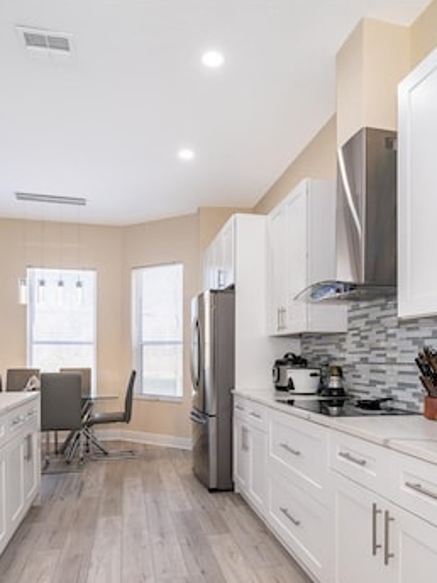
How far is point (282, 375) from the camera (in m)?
3.763
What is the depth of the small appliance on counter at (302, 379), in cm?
330.5
